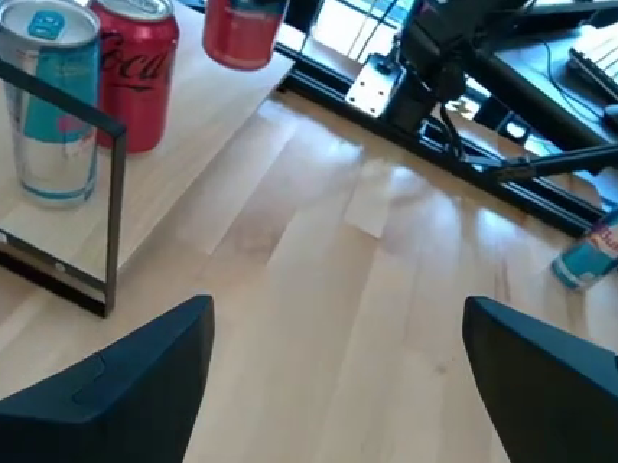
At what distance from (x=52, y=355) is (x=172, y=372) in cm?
28.3

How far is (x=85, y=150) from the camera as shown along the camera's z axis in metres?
0.307

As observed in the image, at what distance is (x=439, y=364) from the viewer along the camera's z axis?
0.426 metres

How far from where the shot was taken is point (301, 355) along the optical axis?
38.0 centimetres

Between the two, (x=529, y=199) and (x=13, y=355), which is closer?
(x=13, y=355)

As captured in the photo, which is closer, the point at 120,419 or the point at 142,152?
the point at 120,419

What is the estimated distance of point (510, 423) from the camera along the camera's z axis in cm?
8.8

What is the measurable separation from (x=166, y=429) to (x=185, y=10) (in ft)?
2.002

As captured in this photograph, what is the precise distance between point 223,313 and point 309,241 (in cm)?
12.5

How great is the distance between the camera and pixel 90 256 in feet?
1.043

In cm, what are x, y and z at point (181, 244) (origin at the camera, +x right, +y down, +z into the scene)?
(-11.2, 1.1, 40.6)

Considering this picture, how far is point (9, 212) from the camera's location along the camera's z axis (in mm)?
316

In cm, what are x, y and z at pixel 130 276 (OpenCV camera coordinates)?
(-14.3, 3.6, 36.9)

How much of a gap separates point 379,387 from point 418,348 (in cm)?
6.2

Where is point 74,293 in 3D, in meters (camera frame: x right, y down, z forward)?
(-0.173, 0.046, 0.338)

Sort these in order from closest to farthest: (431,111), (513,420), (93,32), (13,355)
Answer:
(513,420)
(93,32)
(13,355)
(431,111)

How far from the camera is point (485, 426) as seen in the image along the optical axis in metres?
0.401

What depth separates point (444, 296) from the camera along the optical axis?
48.3 centimetres

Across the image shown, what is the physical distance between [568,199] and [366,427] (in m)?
0.491

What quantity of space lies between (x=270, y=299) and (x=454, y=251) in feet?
0.788

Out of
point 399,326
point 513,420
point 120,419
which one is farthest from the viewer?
point 399,326

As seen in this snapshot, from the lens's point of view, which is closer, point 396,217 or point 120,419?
point 120,419

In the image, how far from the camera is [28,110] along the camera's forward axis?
0.877 feet
